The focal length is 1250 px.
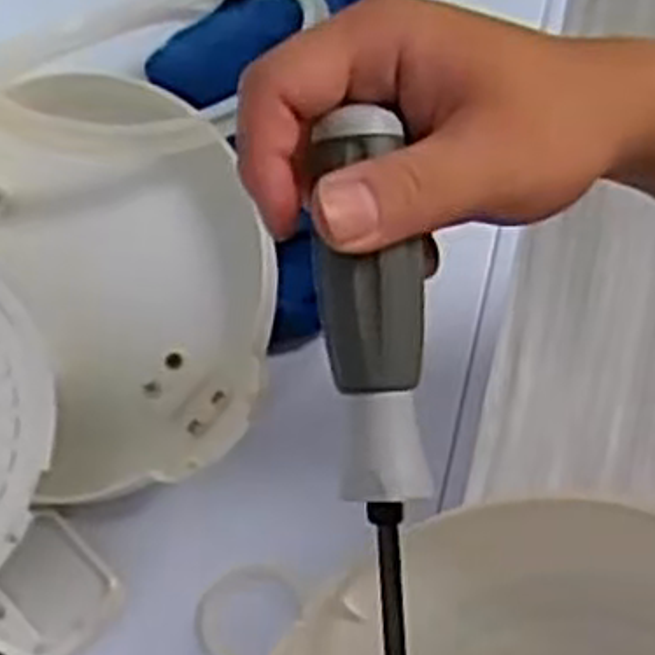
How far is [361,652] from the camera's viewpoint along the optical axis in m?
0.40

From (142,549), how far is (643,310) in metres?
1.22

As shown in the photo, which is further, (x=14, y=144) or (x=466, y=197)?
(x=14, y=144)

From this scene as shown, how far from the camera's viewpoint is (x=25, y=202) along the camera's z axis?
647 millimetres

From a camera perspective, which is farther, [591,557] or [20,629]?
[20,629]

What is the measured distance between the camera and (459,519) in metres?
0.37

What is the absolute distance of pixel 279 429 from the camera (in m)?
0.63

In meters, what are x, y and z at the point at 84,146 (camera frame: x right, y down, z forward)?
(-0.114, -0.085, 0.604)

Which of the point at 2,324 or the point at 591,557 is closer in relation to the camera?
the point at 591,557

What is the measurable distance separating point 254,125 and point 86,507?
294 millimetres

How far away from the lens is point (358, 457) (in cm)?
36.7

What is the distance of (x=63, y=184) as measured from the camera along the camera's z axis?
24.83 inches

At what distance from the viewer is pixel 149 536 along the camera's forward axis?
61.2cm

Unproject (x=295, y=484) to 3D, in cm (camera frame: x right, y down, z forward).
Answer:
(-1.6, 7.9, 62.9)

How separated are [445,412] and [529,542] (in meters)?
0.26

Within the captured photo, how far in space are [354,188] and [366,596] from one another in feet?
0.43

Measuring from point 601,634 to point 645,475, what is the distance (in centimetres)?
141.6

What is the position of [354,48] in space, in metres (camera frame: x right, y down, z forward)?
(0.008, -0.079, 0.364)

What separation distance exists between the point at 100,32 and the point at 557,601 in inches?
19.41

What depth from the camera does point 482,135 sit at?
1.170 feet

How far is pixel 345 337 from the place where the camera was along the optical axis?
1.199ft
